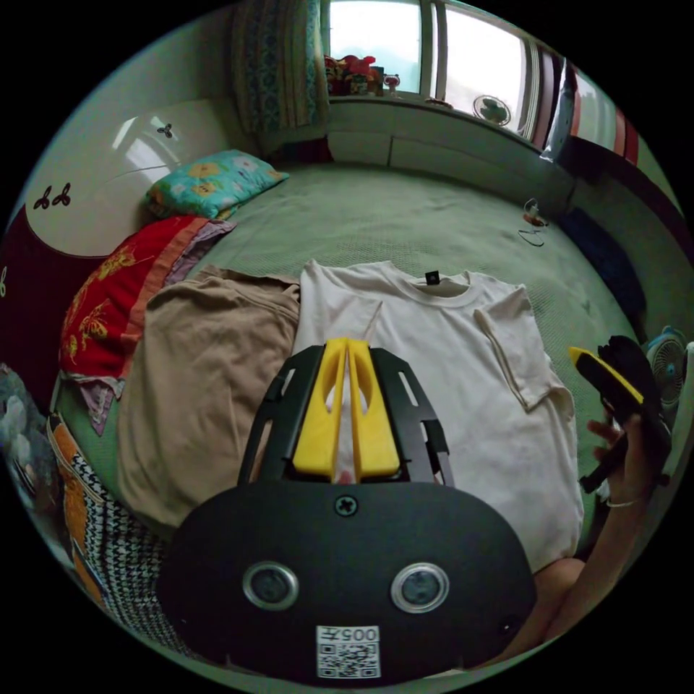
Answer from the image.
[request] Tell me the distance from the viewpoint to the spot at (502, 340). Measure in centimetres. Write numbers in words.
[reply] Thirty centimetres
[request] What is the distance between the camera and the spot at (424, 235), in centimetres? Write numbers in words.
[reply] Forty-seven centimetres
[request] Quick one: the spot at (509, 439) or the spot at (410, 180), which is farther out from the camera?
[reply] The spot at (410, 180)
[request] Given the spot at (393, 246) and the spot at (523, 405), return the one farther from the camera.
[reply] The spot at (393, 246)
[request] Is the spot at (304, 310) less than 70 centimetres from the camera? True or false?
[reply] True
